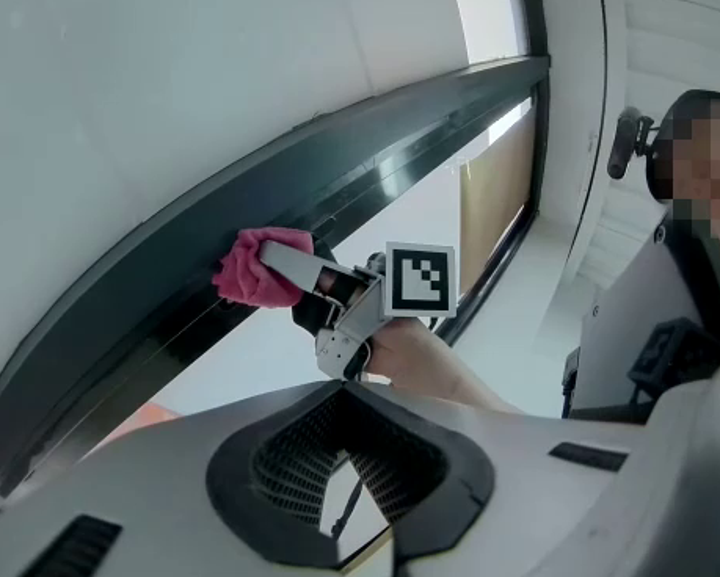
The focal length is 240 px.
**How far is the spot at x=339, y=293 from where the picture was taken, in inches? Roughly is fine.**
9 in

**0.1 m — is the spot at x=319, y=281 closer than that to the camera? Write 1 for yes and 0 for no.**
0

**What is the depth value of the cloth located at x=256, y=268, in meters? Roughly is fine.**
0.24 m

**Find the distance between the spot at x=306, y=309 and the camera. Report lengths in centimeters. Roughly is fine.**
26 cm

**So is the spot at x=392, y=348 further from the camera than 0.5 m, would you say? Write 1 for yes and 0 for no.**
0

